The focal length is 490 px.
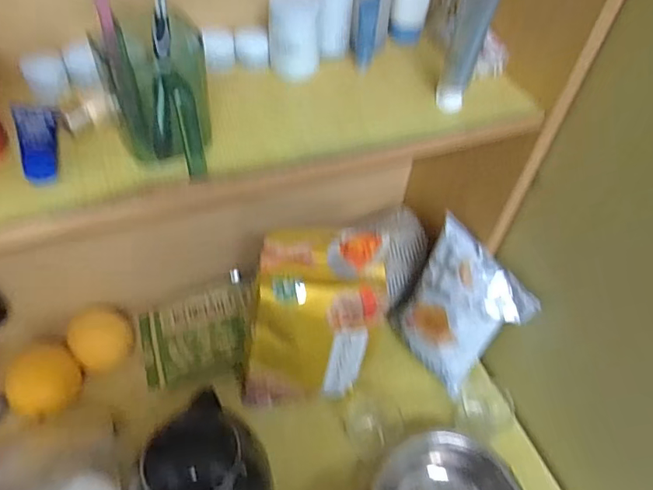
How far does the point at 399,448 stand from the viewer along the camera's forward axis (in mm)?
681

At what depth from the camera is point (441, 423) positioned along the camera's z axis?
753 mm

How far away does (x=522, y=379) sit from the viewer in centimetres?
70.5

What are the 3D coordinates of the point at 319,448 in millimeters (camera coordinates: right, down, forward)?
(-8, 276, 690)

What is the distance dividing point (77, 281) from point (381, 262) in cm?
51.5

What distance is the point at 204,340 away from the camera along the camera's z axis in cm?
77.8

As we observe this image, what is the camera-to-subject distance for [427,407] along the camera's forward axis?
785mm

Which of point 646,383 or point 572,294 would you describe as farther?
point 572,294

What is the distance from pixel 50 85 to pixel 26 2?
0.074m

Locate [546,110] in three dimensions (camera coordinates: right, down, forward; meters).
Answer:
(0.231, -0.140, 0.504)

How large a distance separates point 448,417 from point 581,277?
0.296 m

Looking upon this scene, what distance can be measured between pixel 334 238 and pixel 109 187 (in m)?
0.299

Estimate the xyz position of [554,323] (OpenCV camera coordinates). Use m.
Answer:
(0.297, 0.101, 0.639)

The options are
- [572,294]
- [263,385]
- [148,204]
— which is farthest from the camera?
[263,385]

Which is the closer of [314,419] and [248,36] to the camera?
[248,36]

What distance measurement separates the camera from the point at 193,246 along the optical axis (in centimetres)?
85.4

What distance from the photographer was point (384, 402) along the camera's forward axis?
78.6cm

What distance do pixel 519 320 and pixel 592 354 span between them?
0.090 m

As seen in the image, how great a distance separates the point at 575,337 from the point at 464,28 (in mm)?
400

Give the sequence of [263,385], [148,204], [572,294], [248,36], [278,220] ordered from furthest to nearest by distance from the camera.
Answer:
[278,220] → [263,385] → [572,294] → [248,36] → [148,204]

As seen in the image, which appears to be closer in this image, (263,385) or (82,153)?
(82,153)

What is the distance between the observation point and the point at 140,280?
85.3 centimetres

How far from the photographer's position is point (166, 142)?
41.5cm
